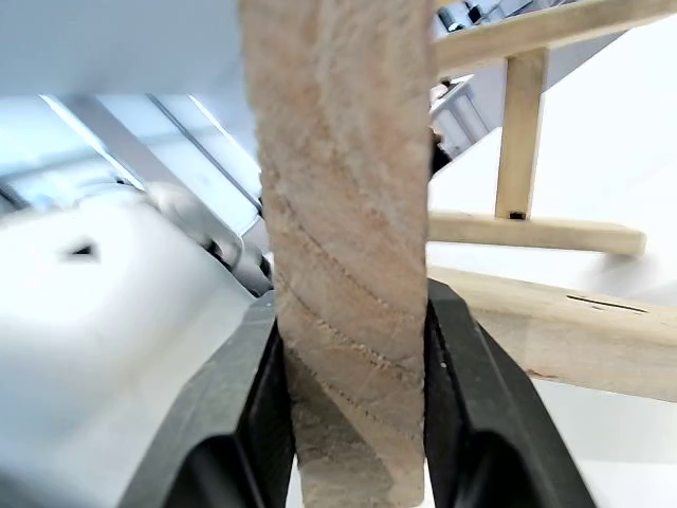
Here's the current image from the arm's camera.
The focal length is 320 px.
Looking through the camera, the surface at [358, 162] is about 0.062 m away.
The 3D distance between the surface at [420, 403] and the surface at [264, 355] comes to 0.036 m.
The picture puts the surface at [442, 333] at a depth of 0.063 m.
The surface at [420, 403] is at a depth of 0.071 m.
